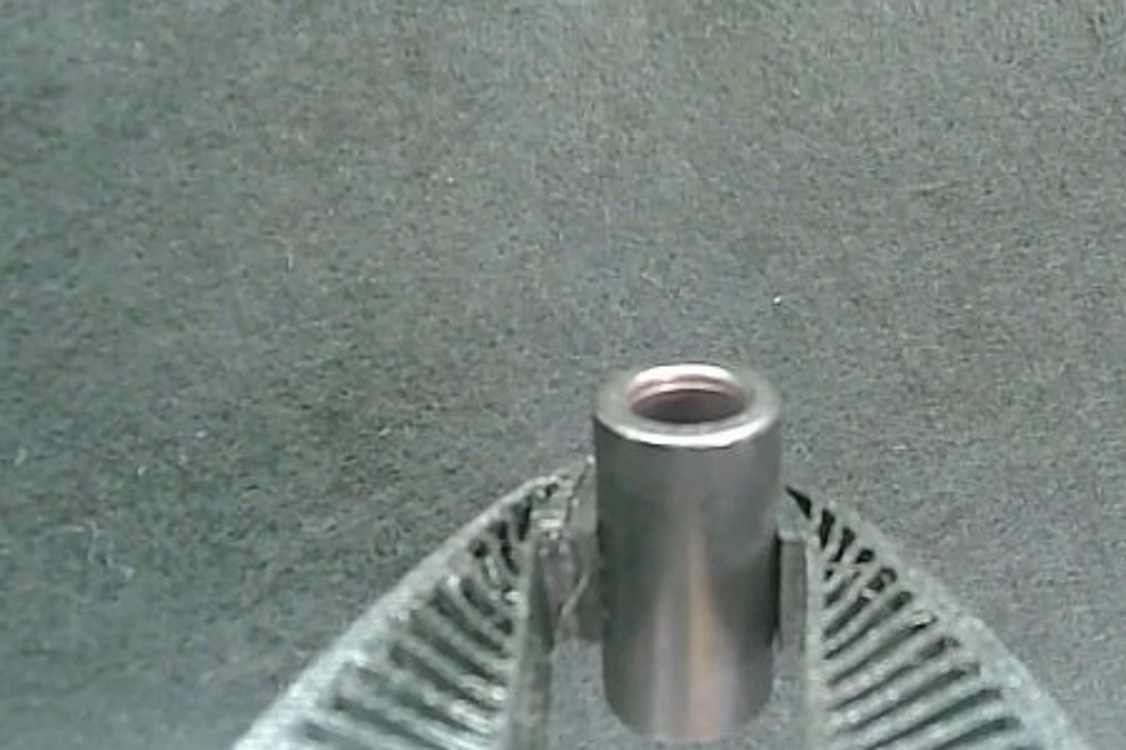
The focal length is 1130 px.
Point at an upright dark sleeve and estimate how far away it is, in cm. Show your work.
Location: (683, 578)
Opposite edges: (673, 741), (690, 365)
Apparent span = √((690 − 673)² + (741 − 365)²) = 376 px
Real span ≈ 4.1 cm
Depth = focal length × real span ÷ apparent span = 1130 × 4.1 ÷ 376 = 12.3 cm
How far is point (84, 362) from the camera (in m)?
0.175
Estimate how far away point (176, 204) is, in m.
0.184
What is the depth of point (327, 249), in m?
0.188
